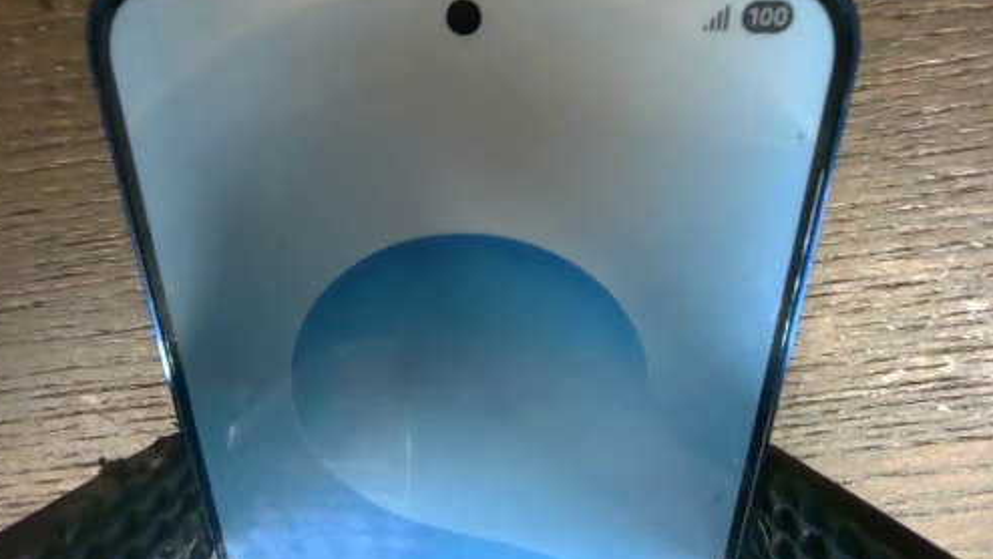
the phone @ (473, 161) distance (gripper tips): 51 millimeters
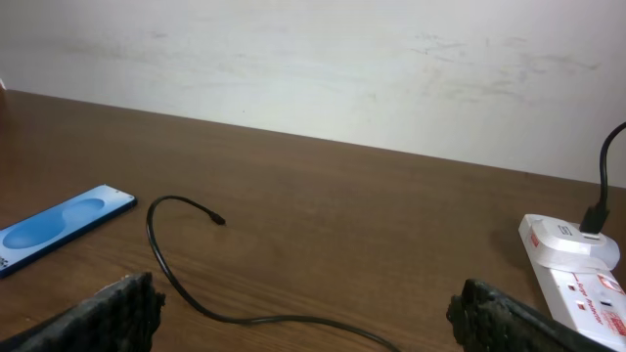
the phone distance (gripper tips): 403 millimeters
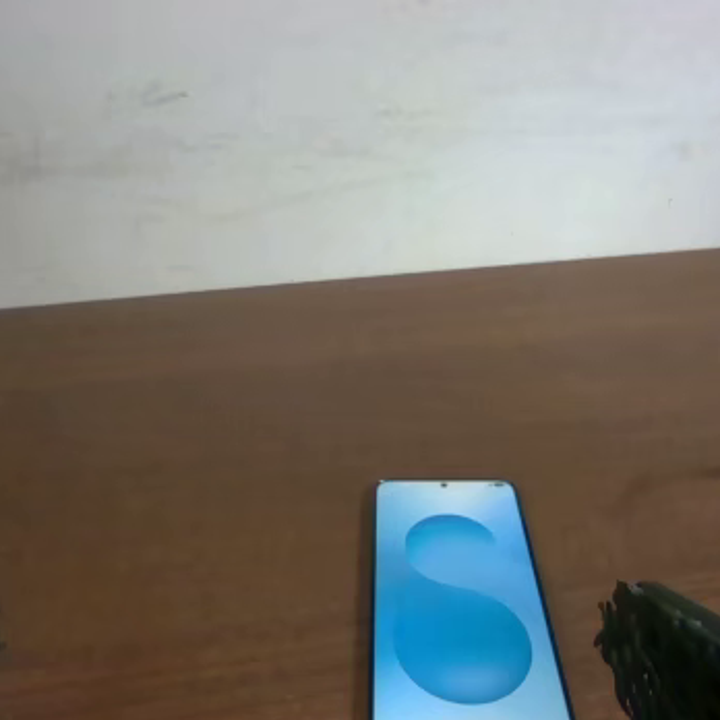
the phone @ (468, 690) distance (gripper tips): 202 millimeters
